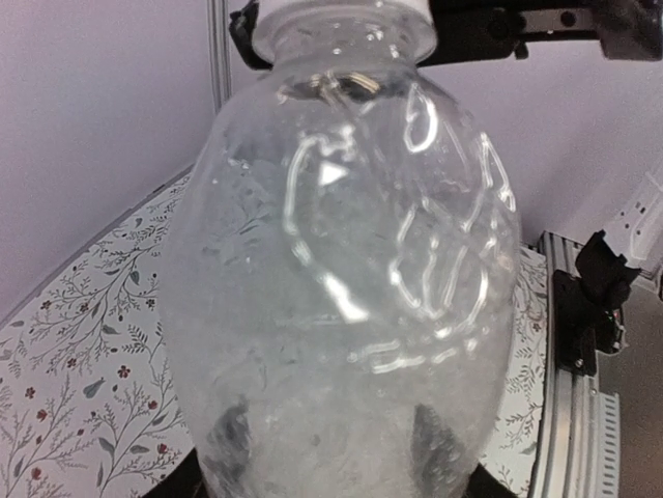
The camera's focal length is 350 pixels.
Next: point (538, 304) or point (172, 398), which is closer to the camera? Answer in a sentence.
The nearer one is point (172, 398).
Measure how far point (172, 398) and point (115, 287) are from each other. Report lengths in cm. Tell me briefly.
Straight line: 20.4 centimetres.
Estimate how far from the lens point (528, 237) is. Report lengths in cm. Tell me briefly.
64.0 centimetres.
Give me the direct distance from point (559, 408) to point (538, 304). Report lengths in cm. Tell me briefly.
17.3 centimetres
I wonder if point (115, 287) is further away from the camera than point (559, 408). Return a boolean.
true
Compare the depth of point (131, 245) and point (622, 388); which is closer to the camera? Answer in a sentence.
It's point (622, 388).
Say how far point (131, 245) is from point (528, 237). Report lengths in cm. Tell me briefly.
Around 73.9 centimetres, point to point.
